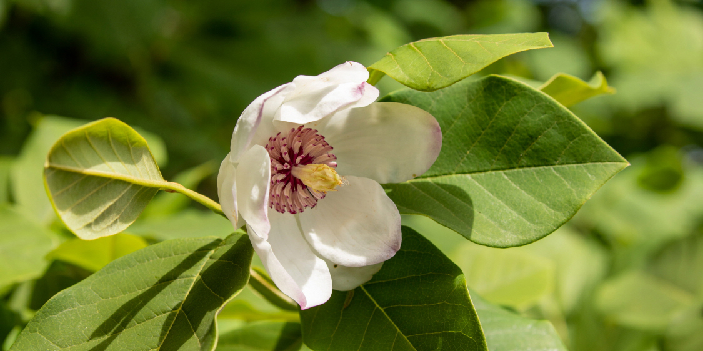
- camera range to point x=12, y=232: 0.321 m
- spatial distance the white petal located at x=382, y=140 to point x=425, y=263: 0.048 m
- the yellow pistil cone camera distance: 0.234 m
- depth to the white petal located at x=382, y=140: 0.232 m
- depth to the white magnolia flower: 0.233 m
